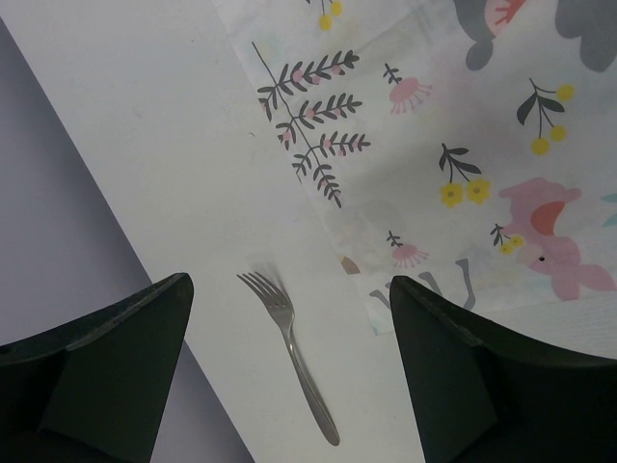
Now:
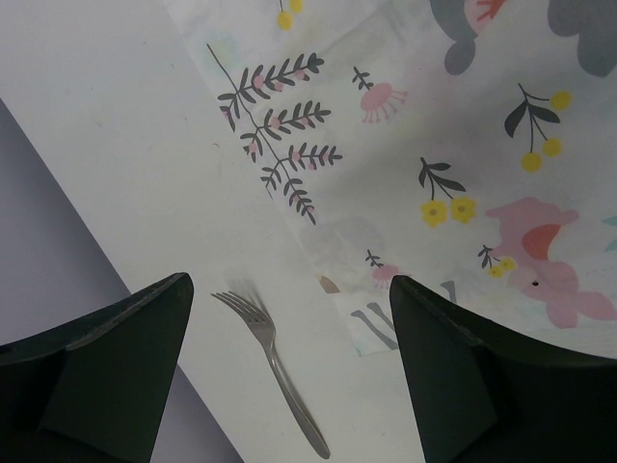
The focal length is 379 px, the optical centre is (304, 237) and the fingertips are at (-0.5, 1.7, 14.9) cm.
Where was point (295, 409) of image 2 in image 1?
[310, 395]
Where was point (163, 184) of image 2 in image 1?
[196, 172]
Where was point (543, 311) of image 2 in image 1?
[548, 284]
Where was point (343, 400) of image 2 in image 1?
[357, 383]
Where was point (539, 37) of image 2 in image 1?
[547, 38]
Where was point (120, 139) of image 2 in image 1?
[159, 129]
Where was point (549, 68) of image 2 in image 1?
[555, 65]
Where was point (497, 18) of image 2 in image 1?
[513, 22]
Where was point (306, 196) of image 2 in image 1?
[334, 181]
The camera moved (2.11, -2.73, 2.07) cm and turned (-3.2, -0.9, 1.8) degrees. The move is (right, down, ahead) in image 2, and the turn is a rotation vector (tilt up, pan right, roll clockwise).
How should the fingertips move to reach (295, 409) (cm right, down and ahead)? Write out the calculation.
Match in image 1: (310, 395)
Lens distortion: small
Corrected for the turn = (310, 395) rotated by (3.2, 0.9, -1.8) degrees = (320, 370)
Parallax in y = 370 − 409 = -39 px
Pixels from centre = 370 − 237 = 133 px
Depth = (focal length × move down − pixels from centre × move ahead) ÷ parallax = (379 × (-2.73) − 133 × 2.07) ÷ (-39) = (-1034.67 − 275.31) ÷ (-39) = -1309.98 ÷ (-39) = 33.6 cm
Right of the camera = (x − centre x) × depth ÷ focal length = (295 − 304) × 33.6 ÷ 379 = -0.8 cm
Down from the camera = (y − centre y) × depth ÷ focal length = (409 − 237) × 33.6 ÷ 379 = 15.2 cm
Offset = (right, down, depth) − fingertips = (-0.8, 15.2, 33.6) − (-0.5, 1.7, 14.9) = (-0.3, 13.5, 18.7) cm
If I closed now, would that point be between the fingertips? no
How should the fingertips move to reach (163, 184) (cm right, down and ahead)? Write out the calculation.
Match in image 1: (196, 172)
Lens distortion: small
Corrected for the turn = (196, 172) rotated by (3.2, 0.9, -1.8) degrees = (199, 154)
Parallax in x = 199 − 163 = 36 px
Pixels from centre = 199 − 304 = -105 px
Depth = (focal length × move right − pixels from centre × move ahead) ÷ parallax = (379 × 2.11 − (-105) × 2.07) ÷ 36 = (799.69 − (-217.35)) ÷ 36 = 1017.04 ÷ 36 = 28.3 cm
Right of the camera = (x − centre x) × depth ÷ focal length = (163 − 304) × 28.3 ÷ 379 = -10.5 cm
Down from the camera = (y − centre y) × depth ÷ focal length = (184 − 237) × 28.3 ÷ 379 = -4.0 cm
Offset = (right, down, depth) − fingertips = (-10.5, -4.0, 28.3) − (-0.5, 1.7, 14.9) = (-10.0, -5.7, 13.4) cm
If I closed now, would that point be between the fingertips? no
